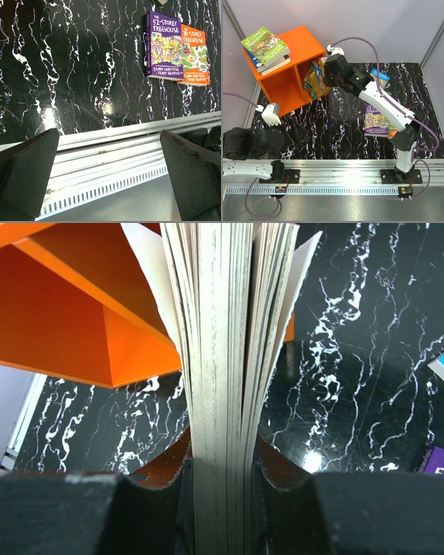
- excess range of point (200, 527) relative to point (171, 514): 36 mm
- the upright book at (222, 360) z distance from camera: 86 mm
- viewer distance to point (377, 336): 414 mm
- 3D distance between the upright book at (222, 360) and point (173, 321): 24 mm
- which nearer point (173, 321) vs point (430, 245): point (173, 321)
